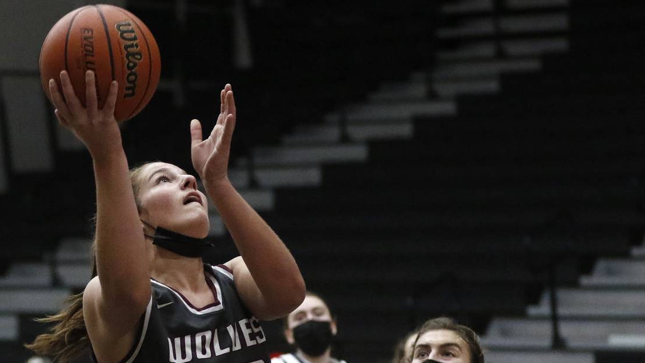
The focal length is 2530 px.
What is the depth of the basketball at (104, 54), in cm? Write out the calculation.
Opposite edges: (39, 63), (160, 63)
Actual size: about 29.7 cm
Apparent size = 160 - 39 = 121 px
Depth = focal length * actual size / apparent size = 2530 * 29.7 / 121 = 621.0 cm
